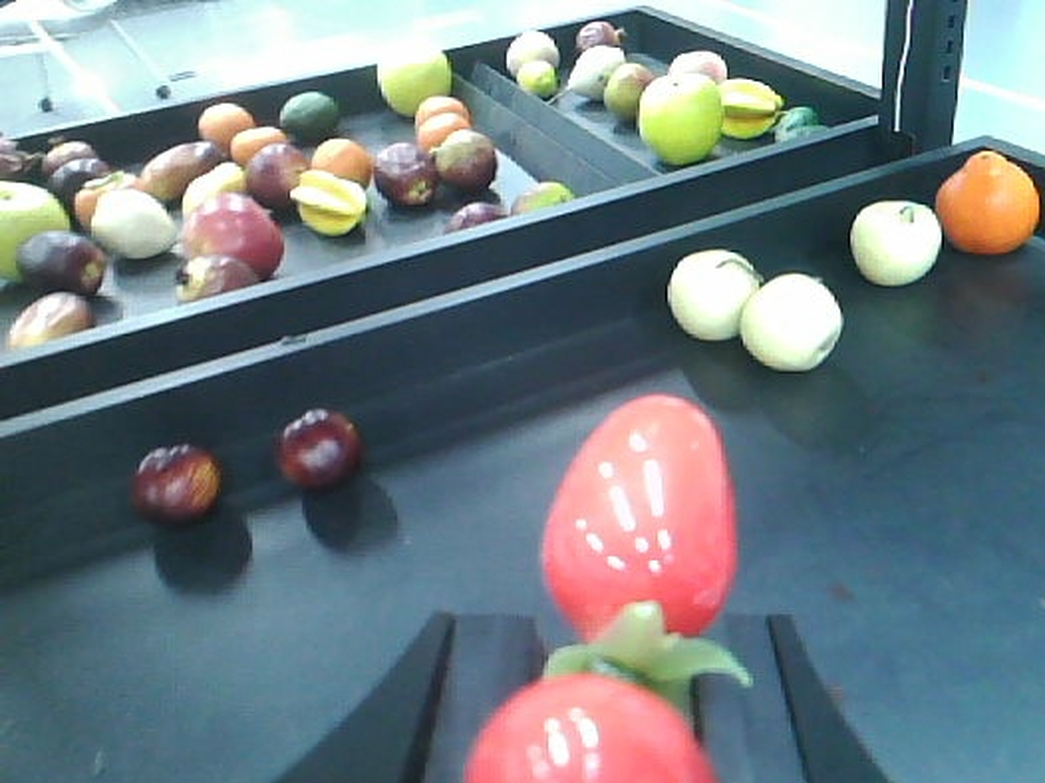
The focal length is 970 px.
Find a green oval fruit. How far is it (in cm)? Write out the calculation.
Position in the image: (310, 114)
Edge pixels: (281, 117), (338, 117)
Span in pixels = 338 - 281 = 57 px
Actual span ~ 8.0 cm
Depth = focal length * actual span / span in pixels = 970 * 8.0 / 57 = 136.1 cm
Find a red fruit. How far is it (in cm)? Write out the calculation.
Position in the image: (642, 521)
Edge pixels: (546, 522), (733, 511)
Span in pixels = sqrt((733 - 546)**2 + (522 - 511)**2) = 187 px
Actual span ~ 2.6 cm
Depth = focal length * actual span / span in pixels = 970 * 2.6 / 187 = 13.5 cm
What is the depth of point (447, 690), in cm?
10.8
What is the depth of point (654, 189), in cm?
102.3
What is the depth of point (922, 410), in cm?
77.8
